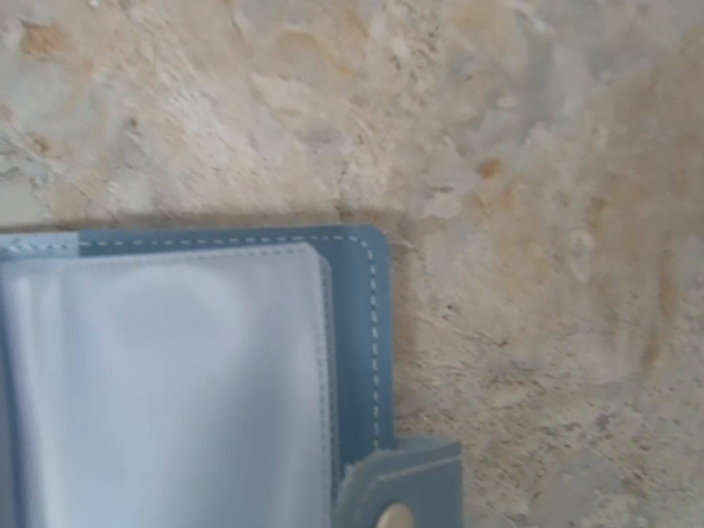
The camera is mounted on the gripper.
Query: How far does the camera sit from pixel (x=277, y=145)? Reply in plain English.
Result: The range from the camera to pixel (x=277, y=145) is 11.5 cm.
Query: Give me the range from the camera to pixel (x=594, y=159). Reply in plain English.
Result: Pixel (x=594, y=159) appears at a camera distance of 12.1 cm.
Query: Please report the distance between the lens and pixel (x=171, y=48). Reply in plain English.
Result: The picture puts pixel (x=171, y=48) at a depth of 11.4 cm.
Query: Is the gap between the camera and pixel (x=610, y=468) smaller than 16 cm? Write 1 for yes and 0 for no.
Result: 1
